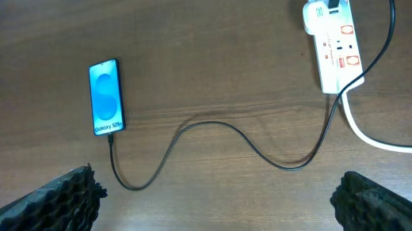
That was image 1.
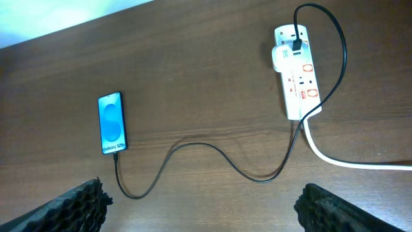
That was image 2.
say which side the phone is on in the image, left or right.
Left.
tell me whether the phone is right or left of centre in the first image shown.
Left.
